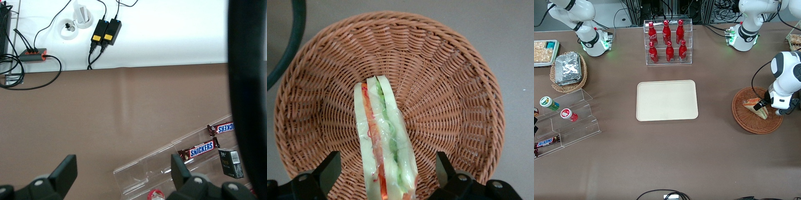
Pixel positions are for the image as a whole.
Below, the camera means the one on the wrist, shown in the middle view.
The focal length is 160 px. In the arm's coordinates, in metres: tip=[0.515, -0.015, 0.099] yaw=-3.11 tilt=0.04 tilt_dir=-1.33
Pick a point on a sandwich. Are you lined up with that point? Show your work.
Sandwich: pixel (386, 145)
Going straight down, the gripper lands at: (389, 153)
Gap right in the image ≈ -0.003 m
Gap up in the image ≈ 0.011 m
Image right, in the arm's axes = (cos(yaw), sin(yaw)) = (cos(-3.11), sin(-3.11)) = (-1.000, -0.032)
Image up, in the arm's axes = (-sin(yaw), cos(yaw)) = (0.032, -1.000)
Move = gap right × image right + gap up × image up = -0.003 × (-1.000, -0.032) + 0.011 × (0.032, -1.000) = (0.003, -0.011) m
Target = tip + move = (0.515, -0.015) + (0.003, -0.011) = (0.518, -0.026) m
Length of the move = √(0.003² + (-0.011)²) = 0.011 m
Lined up (within 0.02 m)? 0.011 < 0.02, so yes
